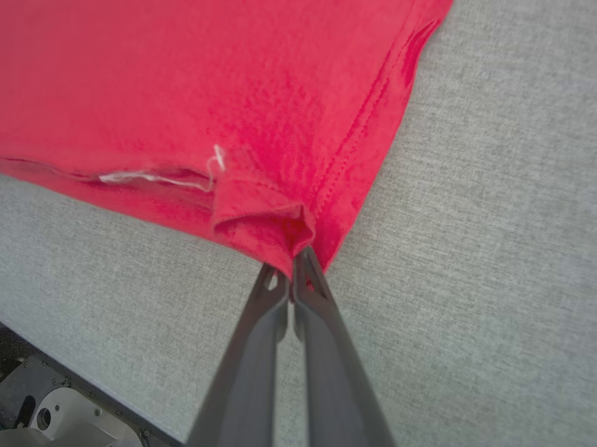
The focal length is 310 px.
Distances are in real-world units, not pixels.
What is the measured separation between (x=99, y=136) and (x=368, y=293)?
15.4 cm

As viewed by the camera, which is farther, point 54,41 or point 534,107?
point 54,41

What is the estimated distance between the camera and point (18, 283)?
0.17m

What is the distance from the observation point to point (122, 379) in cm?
15.4

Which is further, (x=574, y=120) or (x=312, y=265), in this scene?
(x=574, y=120)

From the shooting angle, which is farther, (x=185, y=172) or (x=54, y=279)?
(x=54, y=279)

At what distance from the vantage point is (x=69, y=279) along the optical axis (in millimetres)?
165

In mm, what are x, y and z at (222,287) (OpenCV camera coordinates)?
(-37, 31, 145)

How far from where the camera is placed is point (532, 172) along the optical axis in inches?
4.95

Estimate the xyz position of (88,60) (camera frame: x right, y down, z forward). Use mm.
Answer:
(-118, -92, 161)

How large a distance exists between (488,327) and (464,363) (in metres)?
0.02

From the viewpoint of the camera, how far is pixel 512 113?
129mm

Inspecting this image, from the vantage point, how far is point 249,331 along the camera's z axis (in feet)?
0.22

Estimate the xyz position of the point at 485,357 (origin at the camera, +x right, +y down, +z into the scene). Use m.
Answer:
(0.073, 0.052, 0.122)

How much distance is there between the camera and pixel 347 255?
135 millimetres

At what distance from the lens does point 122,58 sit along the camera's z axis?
157mm

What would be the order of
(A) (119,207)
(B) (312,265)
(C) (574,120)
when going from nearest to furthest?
(B) (312,265) < (C) (574,120) < (A) (119,207)

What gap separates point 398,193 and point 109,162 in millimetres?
136

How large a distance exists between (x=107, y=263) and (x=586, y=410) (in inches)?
8.71

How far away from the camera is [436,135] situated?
0.436 ft

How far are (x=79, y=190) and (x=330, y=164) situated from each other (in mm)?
129

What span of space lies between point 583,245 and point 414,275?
0.06 meters

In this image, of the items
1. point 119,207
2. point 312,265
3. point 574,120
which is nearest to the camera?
point 312,265
